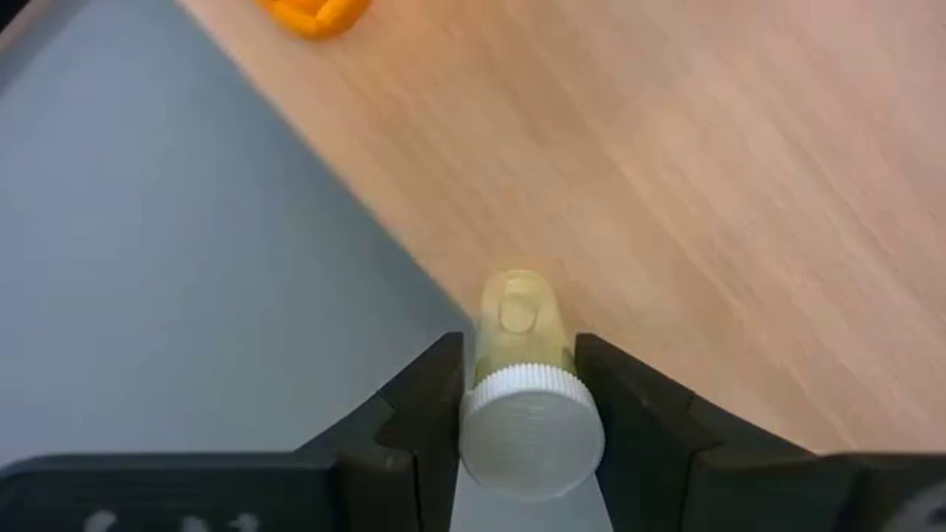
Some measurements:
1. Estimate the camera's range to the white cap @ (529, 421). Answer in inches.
It's roughly 3.1 in from the lens.
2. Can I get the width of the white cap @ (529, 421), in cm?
2.4 cm wide.
